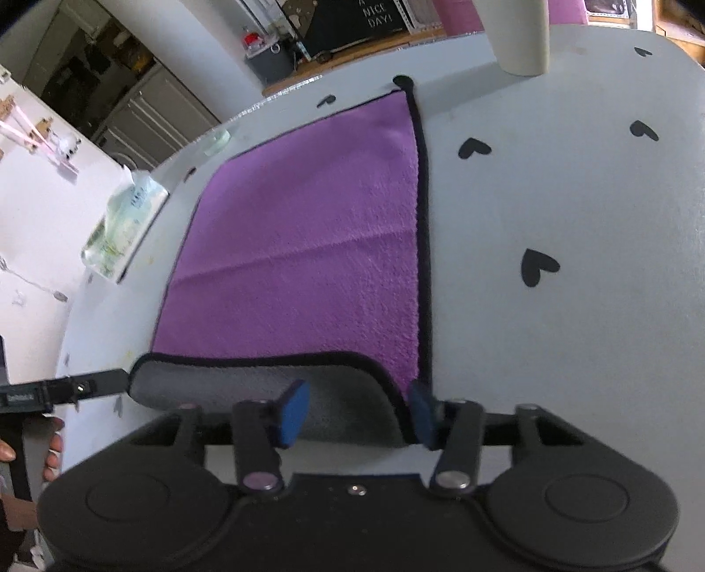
(1) Would the surface at (109,304) be more than 20 centimeters from the camera in this shot?
Solution: yes
(2) is the camera less than 50 centimeters away from the surface at (306,283)
Solution: yes
(3) Find the depth of the towel at (304,246).
Solution: 26 centimeters
